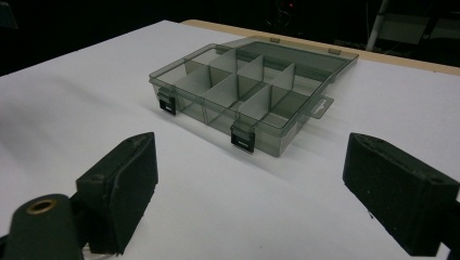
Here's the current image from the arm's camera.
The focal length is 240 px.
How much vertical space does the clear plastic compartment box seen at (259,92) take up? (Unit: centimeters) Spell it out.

Four centimetres

